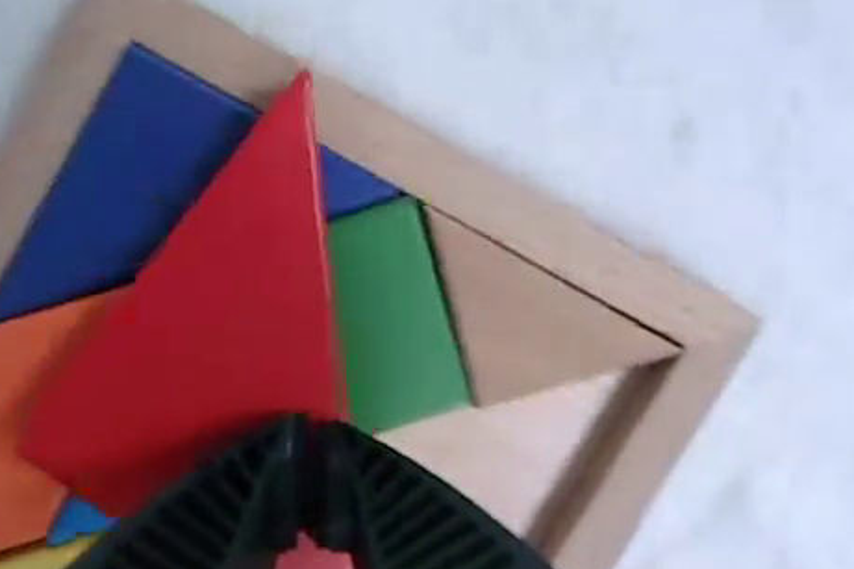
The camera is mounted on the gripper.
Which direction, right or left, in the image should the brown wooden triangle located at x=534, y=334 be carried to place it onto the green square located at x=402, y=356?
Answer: left
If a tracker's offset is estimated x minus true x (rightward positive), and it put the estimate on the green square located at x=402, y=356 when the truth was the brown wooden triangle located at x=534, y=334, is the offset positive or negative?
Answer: negative
